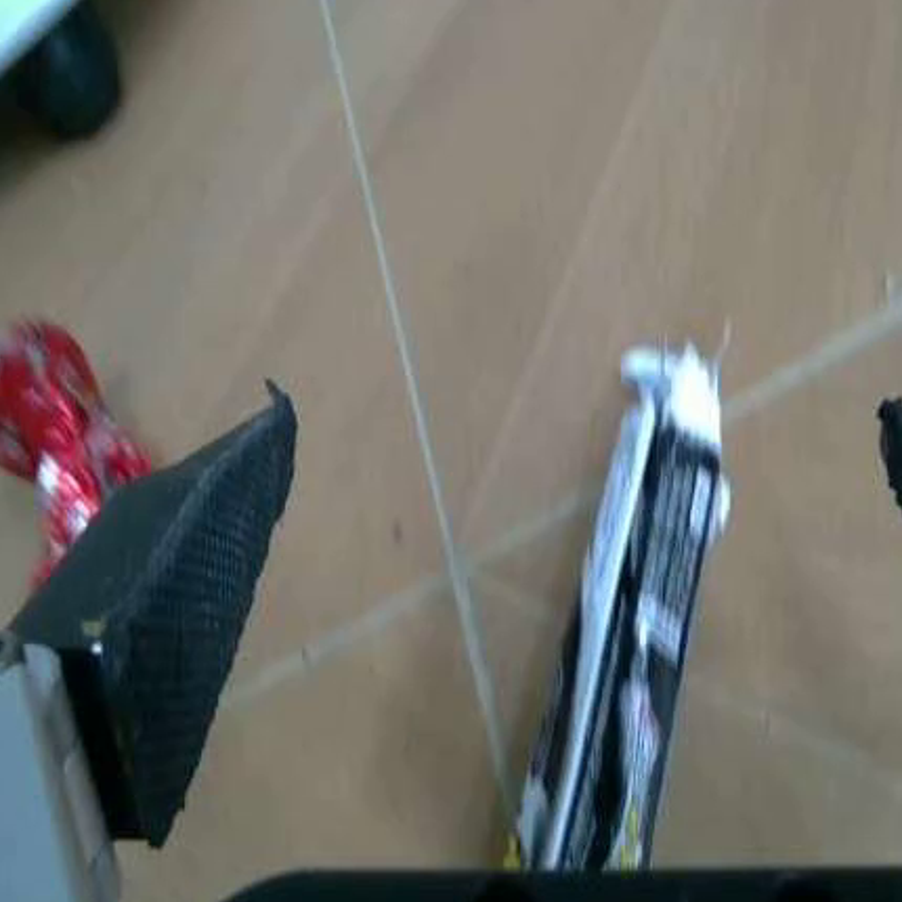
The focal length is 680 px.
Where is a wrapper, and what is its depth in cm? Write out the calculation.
Position in the image: (636, 619)
Edges: (578, 600), (690, 625)
Size in pixels = √((690 − 578)² + (625 − 600)²) = 115 px
Real size ≈ 3.6 cm
Depth = focal length × real size ÷ size in pixels = 680 × 3.6 ÷ 115 = 21.3 cm
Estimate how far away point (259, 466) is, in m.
0.109
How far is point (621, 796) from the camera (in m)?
0.193
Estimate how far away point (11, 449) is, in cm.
28.2
